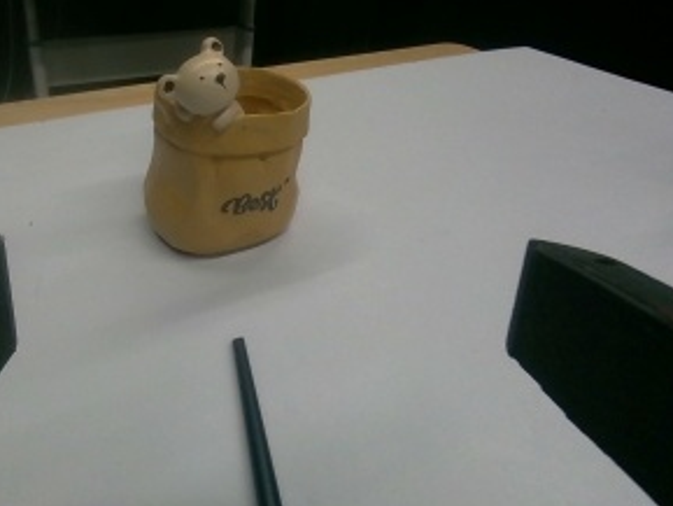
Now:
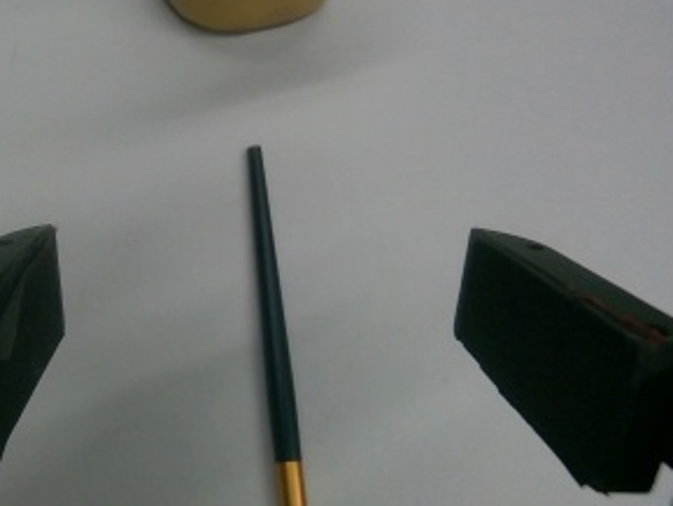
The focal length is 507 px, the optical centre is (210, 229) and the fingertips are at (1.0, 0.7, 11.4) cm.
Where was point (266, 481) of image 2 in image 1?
out of view
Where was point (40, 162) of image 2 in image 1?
[50, 366]
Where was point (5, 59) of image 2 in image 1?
[29, 291]
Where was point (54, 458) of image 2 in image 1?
out of view
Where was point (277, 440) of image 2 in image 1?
out of view
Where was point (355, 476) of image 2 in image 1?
out of view
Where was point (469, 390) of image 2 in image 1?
out of view
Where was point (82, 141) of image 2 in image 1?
[87, 347]
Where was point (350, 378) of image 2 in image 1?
out of view
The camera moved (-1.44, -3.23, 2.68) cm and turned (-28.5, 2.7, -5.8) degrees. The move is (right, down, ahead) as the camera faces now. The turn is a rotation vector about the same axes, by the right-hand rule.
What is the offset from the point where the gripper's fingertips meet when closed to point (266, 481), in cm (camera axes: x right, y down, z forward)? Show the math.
In image 1: out of view, so can't triangulate
Estimated depth ≈ 14.3 cm
Right of the camera = (x - centre x) · depth / focal length = (266 - 210) · 14.3 / 507 = 1.6 cm
Down from the camera = (y - centre y) · depth / focal length = (481 - 229) · 14.3 / 507 = 7.1 cm
Offset = (right, down, depth) - fingertips = (1.6, 7.1, 14.3) - (1.0, 0.7, 11.4) = (0.6, 6.4, 2.9) cm
Between the fingers? no
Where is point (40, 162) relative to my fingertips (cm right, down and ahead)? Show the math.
In image 1: (50, 366)
Lens distortion: small
With the camera's turn undone = (50, 366) rotated by (28.5, -2.7, 5.8) degrees = (23, 90)
Shift in y = 90 - 162 = -72 px
Pixels from centre = 90 - 229 = -139 px
Depth = (focal length · move down - pixels from centre · move ahead) / shift = (507 · (-3.23) - (-139) · 2.68) / (-72) = (-1637.61 - (-372.52)) / (-72) = -1265.09 / (-72) = 17.6 cm
Right of the camera = (x - centre x) · depth / focal length = (40 - 210) · 17.6 / 507 = -5.9 cm
Down from the camera = (y - centre y) · depth / focal length = (162 - 229) · 17.6 / 507 = -2.3 cm
Offset = (right, down, depth) - fingertips = (-5.9, -2.3, 17.6) - (1.0, 0.7, 11.4) = (-6.9, -3.0, 6.2) cm
Between the fingers? no
